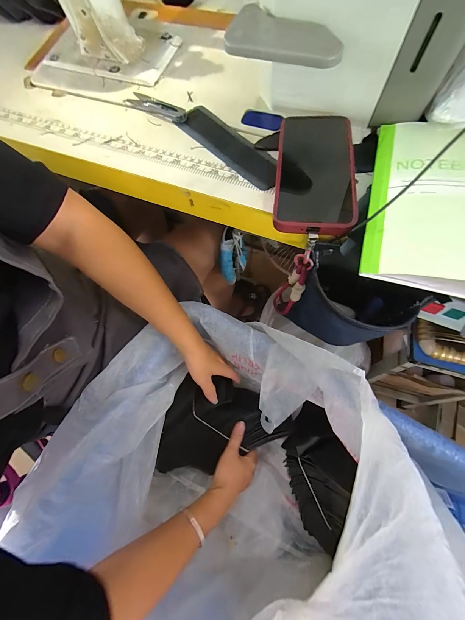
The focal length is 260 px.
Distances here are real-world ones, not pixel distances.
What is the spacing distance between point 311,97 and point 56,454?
526 mm

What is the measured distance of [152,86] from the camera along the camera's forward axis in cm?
37.4

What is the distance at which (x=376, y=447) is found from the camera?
0.207m

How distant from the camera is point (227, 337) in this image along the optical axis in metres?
0.405

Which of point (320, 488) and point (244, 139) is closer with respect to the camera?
point (244, 139)

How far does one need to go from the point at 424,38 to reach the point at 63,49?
1.578 ft

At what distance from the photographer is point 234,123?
34.1 centimetres

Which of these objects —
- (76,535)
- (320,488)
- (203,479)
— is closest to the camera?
(76,535)

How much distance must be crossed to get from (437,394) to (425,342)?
28.6cm

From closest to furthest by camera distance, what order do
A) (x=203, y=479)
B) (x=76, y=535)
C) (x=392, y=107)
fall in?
(x=392, y=107)
(x=76, y=535)
(x=203, y=479)

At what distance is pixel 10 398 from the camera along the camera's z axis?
203mm

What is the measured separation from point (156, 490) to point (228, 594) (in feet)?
0.629

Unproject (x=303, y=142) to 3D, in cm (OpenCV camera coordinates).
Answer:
(9.5, -22.3, 35.0)

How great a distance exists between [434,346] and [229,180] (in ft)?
1.582

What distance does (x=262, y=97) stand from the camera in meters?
0.340

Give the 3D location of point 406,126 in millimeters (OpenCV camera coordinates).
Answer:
(198, -209, 299)

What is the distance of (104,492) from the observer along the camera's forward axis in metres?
0.354

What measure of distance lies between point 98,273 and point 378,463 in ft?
1.075

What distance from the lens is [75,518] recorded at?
328 millimetres

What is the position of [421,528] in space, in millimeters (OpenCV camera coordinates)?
(108, 125, 150)

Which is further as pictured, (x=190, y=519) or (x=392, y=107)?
(x=190, y=519)

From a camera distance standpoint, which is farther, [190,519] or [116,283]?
[190,519]

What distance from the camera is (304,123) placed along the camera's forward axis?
32.7 cm
